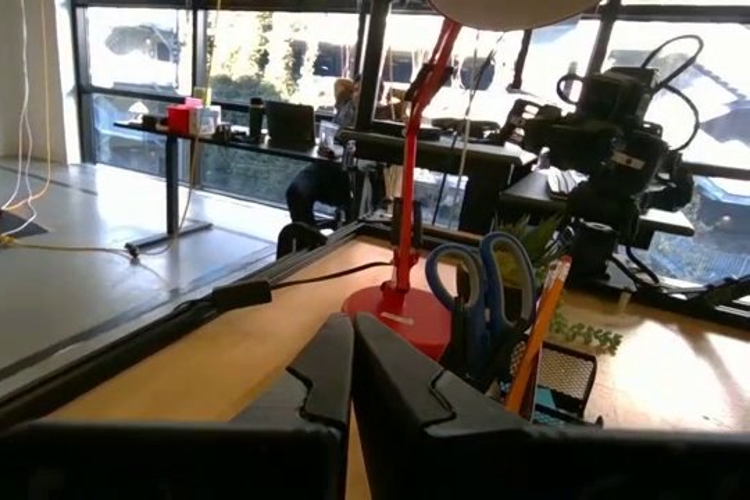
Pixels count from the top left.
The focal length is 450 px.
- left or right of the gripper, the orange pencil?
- Right.
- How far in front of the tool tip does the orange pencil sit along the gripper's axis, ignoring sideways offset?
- 6.5 inches.
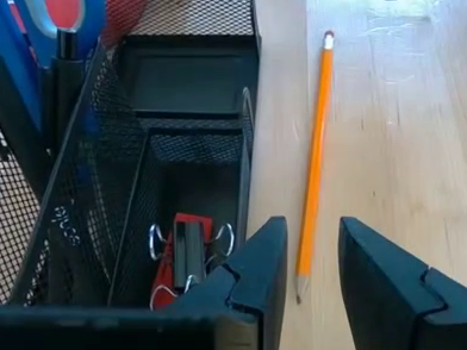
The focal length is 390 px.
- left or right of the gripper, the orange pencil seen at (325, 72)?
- Right.
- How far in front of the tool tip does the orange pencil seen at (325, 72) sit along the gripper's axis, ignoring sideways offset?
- 6.9 inches.
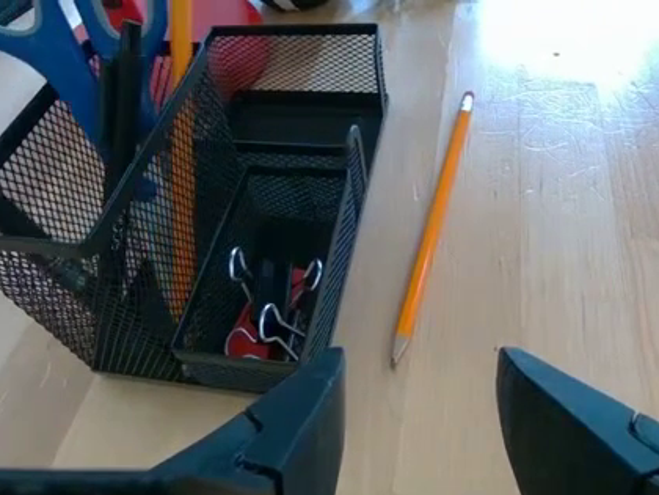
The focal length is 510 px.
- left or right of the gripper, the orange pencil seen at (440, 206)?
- Right.
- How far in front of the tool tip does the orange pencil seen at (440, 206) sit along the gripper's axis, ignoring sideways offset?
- 6.6 inches.
